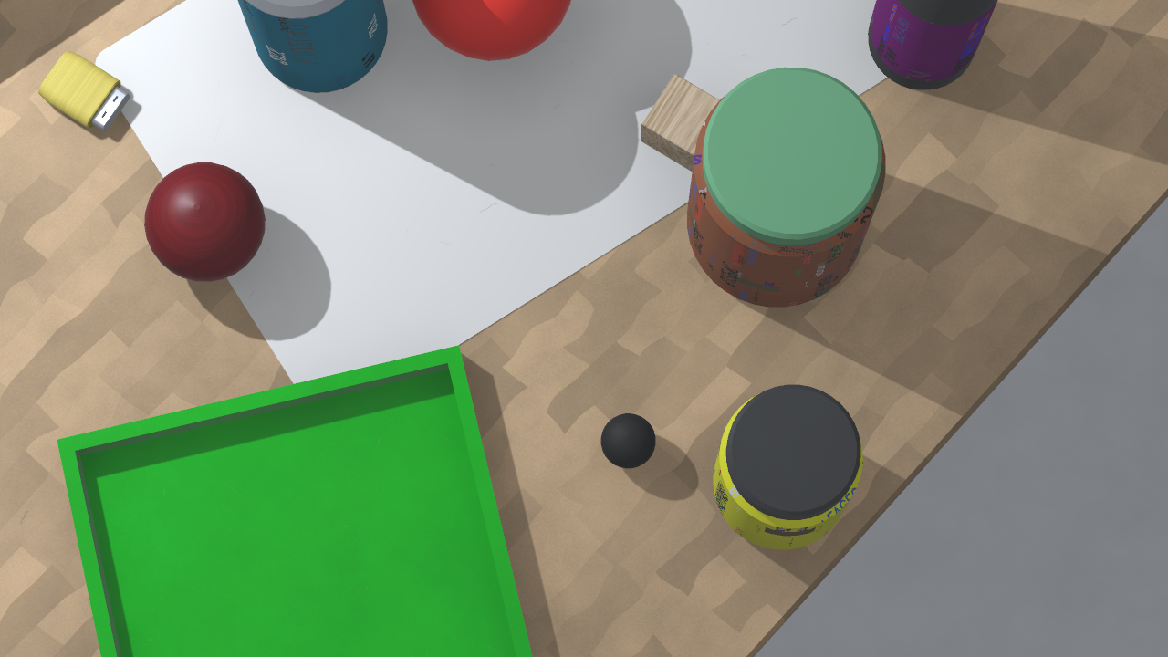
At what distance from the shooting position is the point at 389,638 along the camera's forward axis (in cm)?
133.5

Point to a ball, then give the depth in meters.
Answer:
[204,222], 1.323 meters

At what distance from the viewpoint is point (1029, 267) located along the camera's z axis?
1375 millimetres

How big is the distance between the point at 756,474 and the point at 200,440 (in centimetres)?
27.7

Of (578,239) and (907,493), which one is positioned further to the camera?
(907,493)

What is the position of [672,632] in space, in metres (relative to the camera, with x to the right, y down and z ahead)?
(0.041, 0.143, 1.338)

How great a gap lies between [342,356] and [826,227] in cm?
25.8

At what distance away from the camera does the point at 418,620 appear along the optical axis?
1.337 m

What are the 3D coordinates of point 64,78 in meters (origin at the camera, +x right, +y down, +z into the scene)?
(-0.252, -0.121, 1.384)

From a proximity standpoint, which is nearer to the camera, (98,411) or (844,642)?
(98,411)

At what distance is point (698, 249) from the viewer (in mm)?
1350

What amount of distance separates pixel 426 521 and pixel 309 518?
5.5cm

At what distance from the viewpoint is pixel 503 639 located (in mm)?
1335

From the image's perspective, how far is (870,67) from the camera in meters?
1.397

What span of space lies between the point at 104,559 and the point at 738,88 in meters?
0.374

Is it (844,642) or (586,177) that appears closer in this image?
(586,177)

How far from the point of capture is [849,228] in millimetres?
1266

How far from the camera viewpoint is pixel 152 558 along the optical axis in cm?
134.4
